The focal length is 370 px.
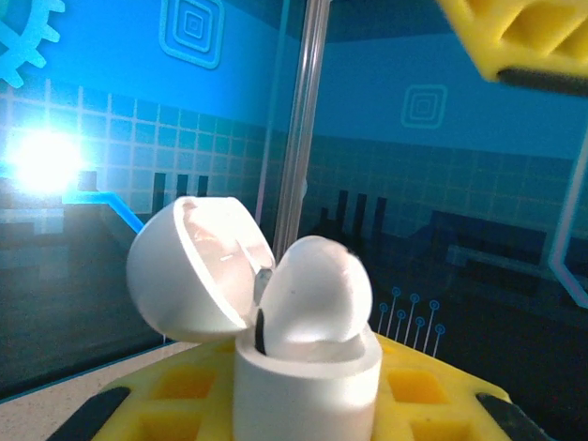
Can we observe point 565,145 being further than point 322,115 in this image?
No

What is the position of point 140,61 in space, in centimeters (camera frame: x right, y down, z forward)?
(-22.4, -23.1, 52.7)

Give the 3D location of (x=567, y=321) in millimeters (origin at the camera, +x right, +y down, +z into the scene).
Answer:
(403, 149, 531)

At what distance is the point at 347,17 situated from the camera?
2.397 ft

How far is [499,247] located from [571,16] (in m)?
0.59

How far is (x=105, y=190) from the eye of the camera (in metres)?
0.53

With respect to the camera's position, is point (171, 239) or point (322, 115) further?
point (322, 115)

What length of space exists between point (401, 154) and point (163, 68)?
432mm

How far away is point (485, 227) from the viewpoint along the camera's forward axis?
0.59 meters

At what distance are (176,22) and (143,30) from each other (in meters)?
0.06

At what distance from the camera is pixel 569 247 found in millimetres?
526

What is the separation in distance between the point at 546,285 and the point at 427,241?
0.621ft

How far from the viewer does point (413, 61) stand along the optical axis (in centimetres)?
65.4

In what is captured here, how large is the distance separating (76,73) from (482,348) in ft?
2.40

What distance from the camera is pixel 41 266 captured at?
48.0cm

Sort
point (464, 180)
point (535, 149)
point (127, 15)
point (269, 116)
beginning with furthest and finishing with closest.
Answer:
point (269, 116) > point (464, 180) > point (535, 149) > point (127, 15)

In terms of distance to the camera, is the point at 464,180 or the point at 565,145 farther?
the point at 464,180

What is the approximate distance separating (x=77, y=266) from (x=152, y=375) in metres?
0.53

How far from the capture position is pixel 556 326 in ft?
1.77

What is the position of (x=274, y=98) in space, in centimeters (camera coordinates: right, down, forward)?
(-4.0, -24.9, 74.6)

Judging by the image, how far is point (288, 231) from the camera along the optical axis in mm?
820

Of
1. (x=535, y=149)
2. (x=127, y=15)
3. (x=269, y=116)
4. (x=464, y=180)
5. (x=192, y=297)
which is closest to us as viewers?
(x=192, y=297)

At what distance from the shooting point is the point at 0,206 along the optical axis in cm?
43.3
